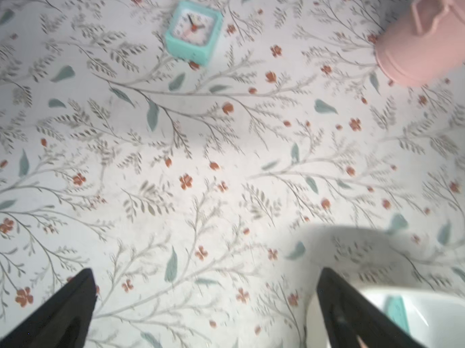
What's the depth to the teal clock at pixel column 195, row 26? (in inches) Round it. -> 12 in
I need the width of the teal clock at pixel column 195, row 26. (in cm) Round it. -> 6 cm
